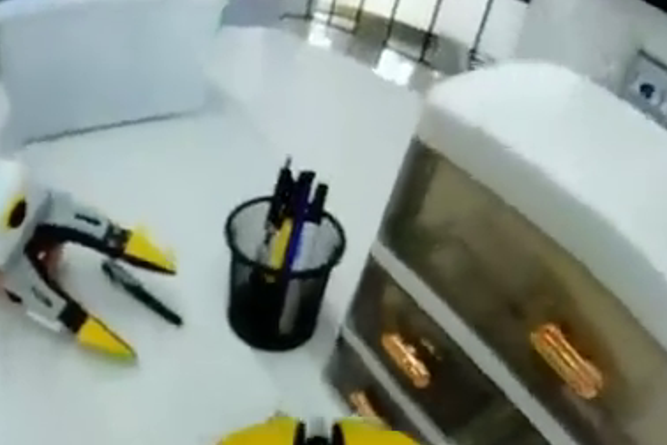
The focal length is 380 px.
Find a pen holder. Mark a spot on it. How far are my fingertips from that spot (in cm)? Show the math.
Where the fingertips would meet: at (355, 400), depth ≈ 12.8 cm
Pen holder: at (274, 302), depth ≈ 26.4 cm
Forward = object depth - fingertip depth = 26.4 - 12.8 = 13.6 cm
Right of the fingertips ≈ -4.7 cm
Down from the fingertips ≈ -1.6 cm
Straight-line distance = √(forward² + right² + down²) = √(13.6² + (-4.7)² + (-1.6)²) = 14.5 cm
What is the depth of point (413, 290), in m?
0.18
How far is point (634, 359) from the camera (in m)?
0.09
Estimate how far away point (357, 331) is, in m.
0.23
